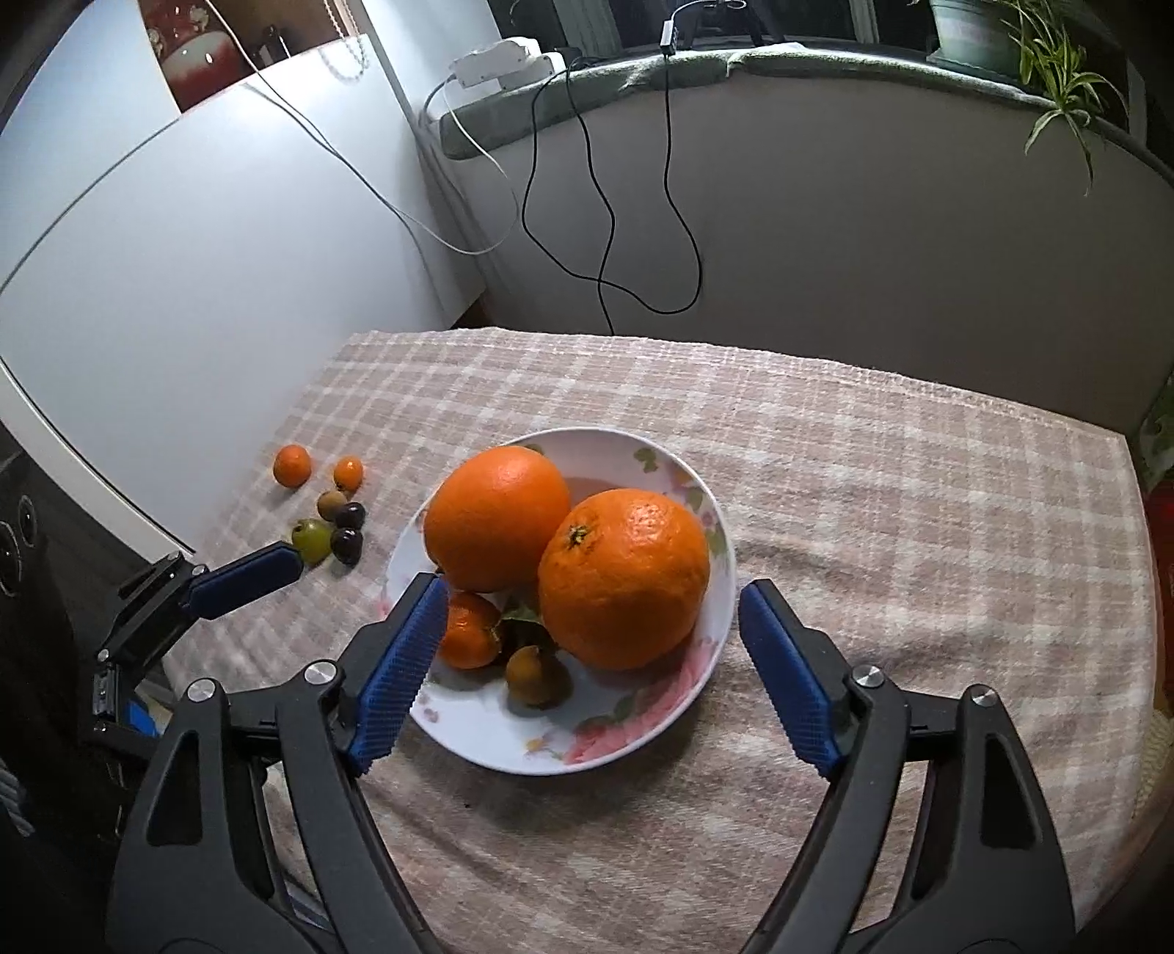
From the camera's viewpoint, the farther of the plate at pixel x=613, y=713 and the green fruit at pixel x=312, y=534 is the green fruit.
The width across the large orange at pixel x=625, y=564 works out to 2.5 inches.
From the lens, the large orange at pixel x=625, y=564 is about 6.1 inches away.
